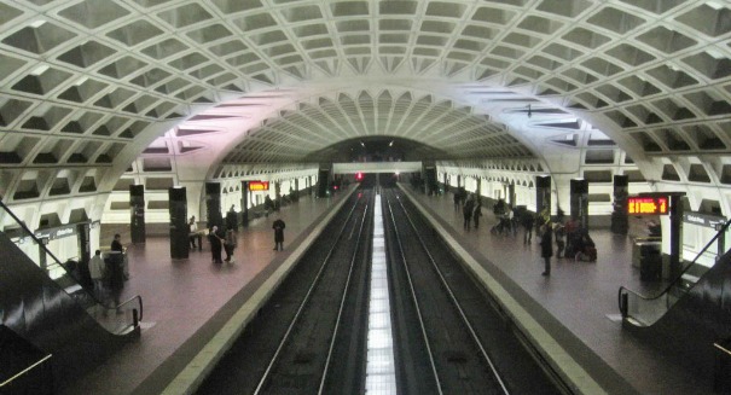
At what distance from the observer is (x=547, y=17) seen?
431 inches

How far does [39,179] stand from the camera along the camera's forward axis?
648 inches

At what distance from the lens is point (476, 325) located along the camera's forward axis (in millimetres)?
13312

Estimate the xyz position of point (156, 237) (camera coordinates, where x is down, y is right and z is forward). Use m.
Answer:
(1.82, -9.52, 27.31)

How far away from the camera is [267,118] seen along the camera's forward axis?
26.1 metres

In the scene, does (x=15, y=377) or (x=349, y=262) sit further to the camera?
(x=349, y=262)

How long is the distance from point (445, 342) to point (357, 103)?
53.7 feet

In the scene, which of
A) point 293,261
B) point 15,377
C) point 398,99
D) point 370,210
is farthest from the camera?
point 370,210

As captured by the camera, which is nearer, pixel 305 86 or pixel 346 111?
pixel 305 86

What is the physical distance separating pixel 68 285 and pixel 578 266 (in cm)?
1348

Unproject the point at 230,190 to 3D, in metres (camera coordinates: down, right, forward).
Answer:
(-0.42, -7.86, 34.84)

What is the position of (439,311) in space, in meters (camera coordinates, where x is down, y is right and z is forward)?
(2.88, 1.87, 15.21)

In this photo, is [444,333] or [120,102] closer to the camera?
[444,333]

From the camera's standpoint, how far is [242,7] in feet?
35.9

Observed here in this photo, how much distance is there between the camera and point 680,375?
26.8ft

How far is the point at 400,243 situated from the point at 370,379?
19359 millimetres

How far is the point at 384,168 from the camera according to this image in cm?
7169

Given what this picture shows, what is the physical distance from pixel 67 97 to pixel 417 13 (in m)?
7.92

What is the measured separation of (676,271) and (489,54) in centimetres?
671

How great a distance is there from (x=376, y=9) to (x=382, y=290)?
922 cm

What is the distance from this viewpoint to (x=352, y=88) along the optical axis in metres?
23.1

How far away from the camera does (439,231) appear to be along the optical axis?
29.5m

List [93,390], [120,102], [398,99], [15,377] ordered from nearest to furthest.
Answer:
[15,377], [93,390], [120,102], [398,99]
